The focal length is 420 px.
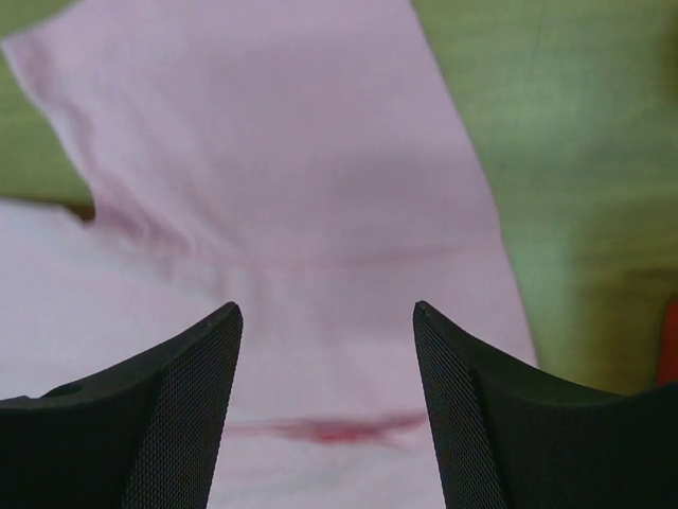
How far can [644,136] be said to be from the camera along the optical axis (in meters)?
0.181

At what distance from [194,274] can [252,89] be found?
0.346 ft

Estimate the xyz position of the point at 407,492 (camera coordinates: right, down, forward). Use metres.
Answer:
(0.043, 0.155, 0.271)

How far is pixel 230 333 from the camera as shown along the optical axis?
135mm

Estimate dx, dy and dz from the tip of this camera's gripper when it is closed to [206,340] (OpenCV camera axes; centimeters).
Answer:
(-3.1, 0.3, -3.7)

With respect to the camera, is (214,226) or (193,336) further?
(214,226)

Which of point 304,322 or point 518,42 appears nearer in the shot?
point 518,42

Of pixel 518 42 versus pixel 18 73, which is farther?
pixel 18 73

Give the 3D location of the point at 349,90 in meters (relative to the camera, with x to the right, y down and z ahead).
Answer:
(0.003, -0.077, 0.192)

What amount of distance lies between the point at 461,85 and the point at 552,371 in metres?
0.158

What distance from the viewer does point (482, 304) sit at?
0.717 ft

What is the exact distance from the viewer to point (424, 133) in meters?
0.193

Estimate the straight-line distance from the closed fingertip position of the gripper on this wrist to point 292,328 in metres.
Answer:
0.095

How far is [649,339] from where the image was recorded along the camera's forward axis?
212 mm

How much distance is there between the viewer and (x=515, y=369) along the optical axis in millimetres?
86

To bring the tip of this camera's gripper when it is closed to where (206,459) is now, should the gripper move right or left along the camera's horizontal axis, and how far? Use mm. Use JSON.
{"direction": "left", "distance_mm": 31}

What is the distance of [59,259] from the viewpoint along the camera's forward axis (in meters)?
0.244

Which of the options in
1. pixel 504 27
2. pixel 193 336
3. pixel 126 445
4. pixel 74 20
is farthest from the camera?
pixel 74 20

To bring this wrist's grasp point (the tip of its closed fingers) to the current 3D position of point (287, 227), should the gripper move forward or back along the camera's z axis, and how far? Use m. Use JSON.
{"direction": "forward", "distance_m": 0.069}

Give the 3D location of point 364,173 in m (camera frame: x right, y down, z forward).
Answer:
(0.011, -0.041, 0.203)

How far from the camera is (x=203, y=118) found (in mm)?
205

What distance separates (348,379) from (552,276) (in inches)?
4.95

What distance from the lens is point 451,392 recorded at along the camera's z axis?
0.099 m

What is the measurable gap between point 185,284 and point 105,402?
7.06 inches

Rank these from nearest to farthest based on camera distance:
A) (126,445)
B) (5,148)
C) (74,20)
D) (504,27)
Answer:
1. (126,445)
2. (504,27)
3. (74,20)
4. (5,148)

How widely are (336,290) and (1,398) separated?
0.854 feet
